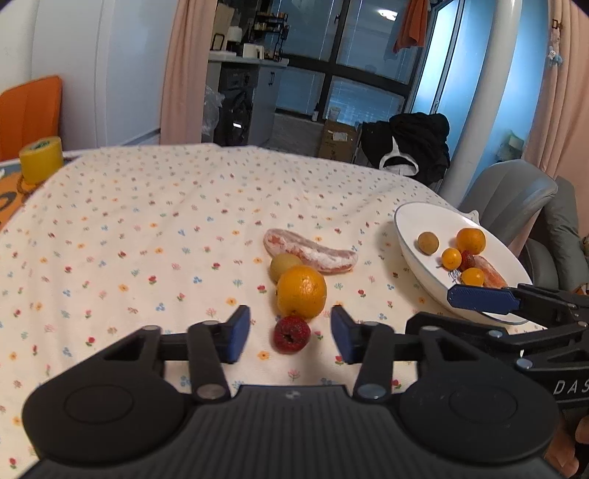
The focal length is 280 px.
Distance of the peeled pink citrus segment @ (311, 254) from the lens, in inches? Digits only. 9.1
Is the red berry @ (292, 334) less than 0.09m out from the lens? Nope.
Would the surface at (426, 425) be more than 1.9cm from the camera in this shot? Yep.
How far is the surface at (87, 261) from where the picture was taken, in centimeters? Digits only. 19.1
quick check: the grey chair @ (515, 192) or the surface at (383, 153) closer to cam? grey chair @ (515, 192)
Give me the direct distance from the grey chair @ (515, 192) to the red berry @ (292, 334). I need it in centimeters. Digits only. 114.1
